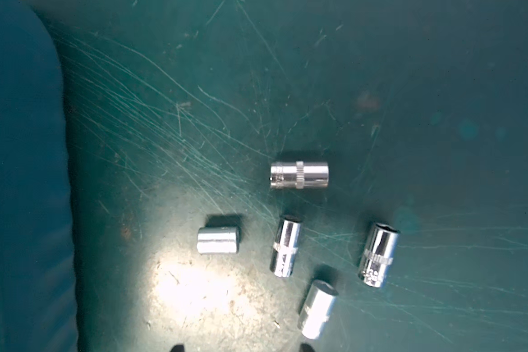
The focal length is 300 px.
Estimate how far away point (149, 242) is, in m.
0.163
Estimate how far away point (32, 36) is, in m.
0.126
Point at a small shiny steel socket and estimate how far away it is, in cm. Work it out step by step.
Position in the image: (377, 253)
Endpoints: (368, 285), (387, 225)
Size in pixels = √((387 - 368)² + (285 - 225)²) = 63 px
Physical size ≈ 2.7 cm
Depth = focal length × physical size / size in pixels = 300 × 2.7 / 63 = 12.9 cm
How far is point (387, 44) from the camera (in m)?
0.134
